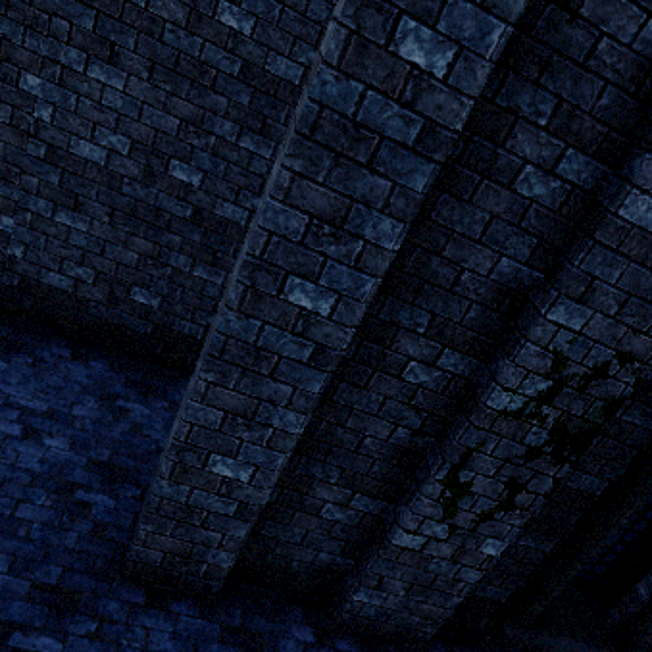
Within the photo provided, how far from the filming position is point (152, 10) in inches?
243

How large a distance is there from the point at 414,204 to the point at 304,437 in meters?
2.01

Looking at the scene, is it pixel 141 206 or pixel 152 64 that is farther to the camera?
pixel 141 206

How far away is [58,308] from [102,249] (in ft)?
3.18

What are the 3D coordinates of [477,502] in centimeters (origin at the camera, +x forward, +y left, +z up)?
(472, -121, -142)

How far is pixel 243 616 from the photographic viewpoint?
16.7 feet

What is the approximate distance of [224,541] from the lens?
4.81 meters

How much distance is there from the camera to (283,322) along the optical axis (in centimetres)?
396

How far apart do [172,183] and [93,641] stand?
4.55 meters

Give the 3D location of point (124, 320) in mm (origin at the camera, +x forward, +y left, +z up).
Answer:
(7548, 2407, 26)

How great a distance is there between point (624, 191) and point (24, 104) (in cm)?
566

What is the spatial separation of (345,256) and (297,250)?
0.29 metres

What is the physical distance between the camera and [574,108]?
373 centimetres

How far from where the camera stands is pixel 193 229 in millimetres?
7087

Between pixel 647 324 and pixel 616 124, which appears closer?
pixel 616 124

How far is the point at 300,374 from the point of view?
4136mm

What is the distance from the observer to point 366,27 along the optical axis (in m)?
3.26

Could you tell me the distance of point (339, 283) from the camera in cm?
386

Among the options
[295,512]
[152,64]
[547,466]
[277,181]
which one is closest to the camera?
[277,181]

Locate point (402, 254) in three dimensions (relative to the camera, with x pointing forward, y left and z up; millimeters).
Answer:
(4091, -512, 444)

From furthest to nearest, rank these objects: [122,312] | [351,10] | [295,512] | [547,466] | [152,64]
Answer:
[122,312]
[152,64]
[295,512]
[547,466]
[351,10]

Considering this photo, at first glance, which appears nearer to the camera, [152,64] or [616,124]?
[616,124]

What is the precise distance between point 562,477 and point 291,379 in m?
2.32
